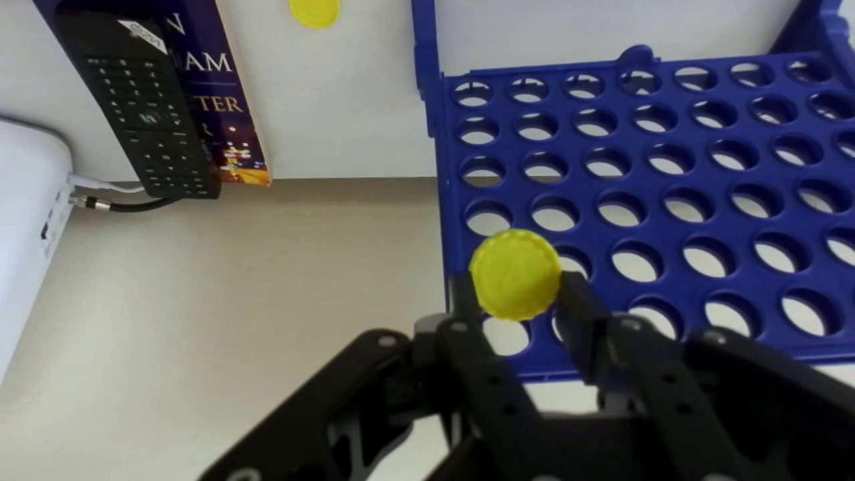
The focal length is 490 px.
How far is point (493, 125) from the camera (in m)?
0.295
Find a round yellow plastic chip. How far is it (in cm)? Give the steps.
Position in the image: (515, 268)
Opposite edges: (505, 230), (529, 319)
Span in pixels = sqrt((529 - 505)^2 + (319 - 230)^2) = 92 px
Physical span ≈ 3.2 cm
Depth = focal length * physical span / span in pixels = 490 * 3.2 / 92 = 17.0 cm
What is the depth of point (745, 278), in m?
0.230
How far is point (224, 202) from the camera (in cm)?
50.1
